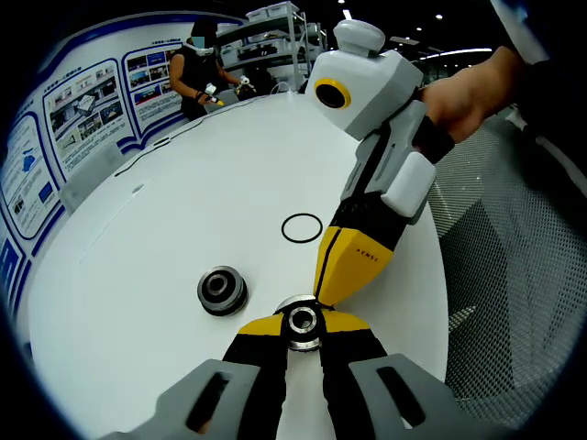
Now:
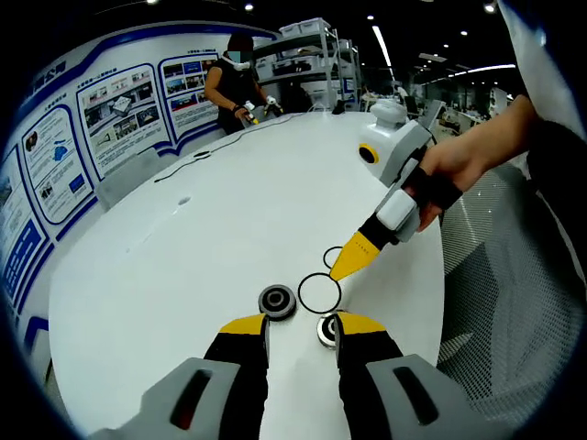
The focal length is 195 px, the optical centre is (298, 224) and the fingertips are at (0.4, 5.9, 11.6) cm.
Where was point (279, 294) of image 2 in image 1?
[222, 279]
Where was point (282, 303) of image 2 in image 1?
[226, 291]
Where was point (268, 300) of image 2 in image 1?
[208, 287]
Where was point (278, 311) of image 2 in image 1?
[221, 301]
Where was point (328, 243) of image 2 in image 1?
[289, 212]
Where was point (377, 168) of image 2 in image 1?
[346, 113]
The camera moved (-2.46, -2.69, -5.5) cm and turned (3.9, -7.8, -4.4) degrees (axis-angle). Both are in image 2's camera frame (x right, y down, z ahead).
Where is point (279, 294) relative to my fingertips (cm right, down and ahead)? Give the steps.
Match in image 1: (222, 279)
Lens distortion: too large to triangulate
Depth by eye ~ 20.8 cm
Right of the camera ~ -2.2 cm
Down from the camera ~ 7.9 cm
From the fingertips = (right, down, depth) - fingertips = (-2.2, 7.9, 20.8) - (0.4, 5.9, 11.6) = (-2.6, 2.0, 9.2) cm
If I closed now, would that point be between the fingertips? no
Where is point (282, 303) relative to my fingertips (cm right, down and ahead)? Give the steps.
Match in image 1: (226, 291)
Lens distortion: too large to triangulate
Depth by eye ~ 19.8 cm
Right of the camera ~ -1.7 cm
Down from the camera ~ 8.6 cm
From the fingertips = (right, down, depth) - fingertips = (-1.7, 8.6, 19.8) - (0.4, 5.9, 11.6) = (-2.1, 2.7, 8.2) cm
If I closed now, would that point be between the fingertips? no
